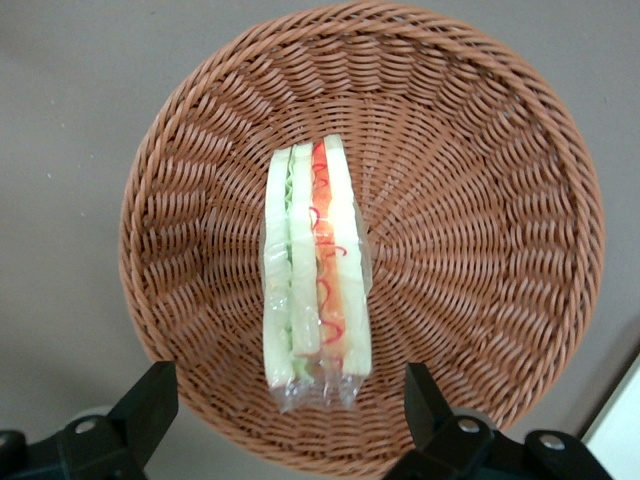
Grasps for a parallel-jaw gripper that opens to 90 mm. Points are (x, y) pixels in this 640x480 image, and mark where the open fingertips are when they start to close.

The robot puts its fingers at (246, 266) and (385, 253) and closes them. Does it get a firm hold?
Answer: Yes

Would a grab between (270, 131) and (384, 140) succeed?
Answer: No

